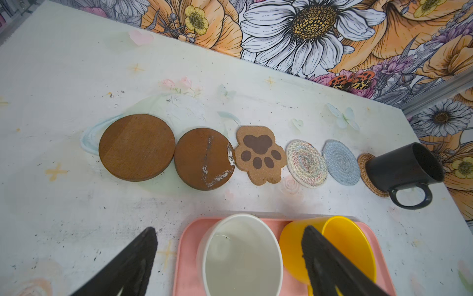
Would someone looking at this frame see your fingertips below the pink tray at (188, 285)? No.
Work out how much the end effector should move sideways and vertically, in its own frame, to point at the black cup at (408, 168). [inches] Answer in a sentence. To center the black cup at (408, 168) on the tool axis, the gripper moves 14.6 inches to the right and 4.3 inches down.
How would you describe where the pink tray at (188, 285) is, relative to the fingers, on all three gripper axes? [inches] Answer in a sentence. Along the gripper's own axes, the pink tray at (188, 285) is offset from the fingertips by 2.1 inches to the left, 6.5 inches down and 2.2 inches forward.
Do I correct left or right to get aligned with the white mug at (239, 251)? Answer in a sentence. The lateral correction needed for the white mug at (239, 251) is to the right.
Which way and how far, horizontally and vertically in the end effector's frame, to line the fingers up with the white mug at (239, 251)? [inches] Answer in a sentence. To line the gripper up with the white mug at (239, 251) in its own frame, it should move 0.6 inches to the right and 5.8 inches down.
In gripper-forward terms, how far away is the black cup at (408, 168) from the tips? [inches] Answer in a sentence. The approach depth from the fingertips to the black cup at (408, 168) is about 8.6 inches.
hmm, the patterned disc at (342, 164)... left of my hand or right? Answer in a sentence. Aligning the TCP with the patterned disc at (342, 164) requires a shift to the right.
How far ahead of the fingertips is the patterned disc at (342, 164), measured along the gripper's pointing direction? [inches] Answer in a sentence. The forward offset of the patterned disc at (342, 164) from the gripper's fingertips along the gripper's axis is 10.7 inches.
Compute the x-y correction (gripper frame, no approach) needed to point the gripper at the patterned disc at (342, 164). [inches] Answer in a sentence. To center the patterned disc at (342, 164) on the tool axis, the gripper moves 10.8 inches to the right and 5.4 inches down.
